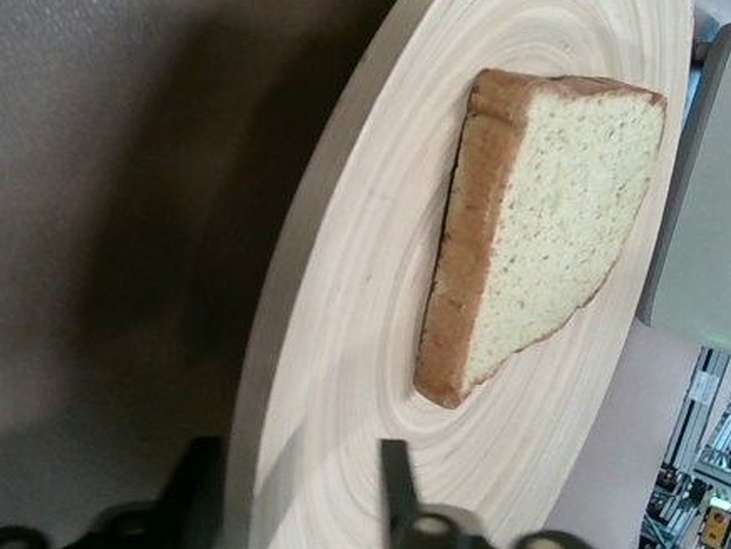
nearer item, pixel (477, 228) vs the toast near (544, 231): pixel (477, 228)
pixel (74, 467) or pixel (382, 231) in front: pixel (74, 467)
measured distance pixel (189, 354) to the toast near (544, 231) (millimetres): 134
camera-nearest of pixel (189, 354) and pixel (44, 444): pixel (44, 444)
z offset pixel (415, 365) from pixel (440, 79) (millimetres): 52
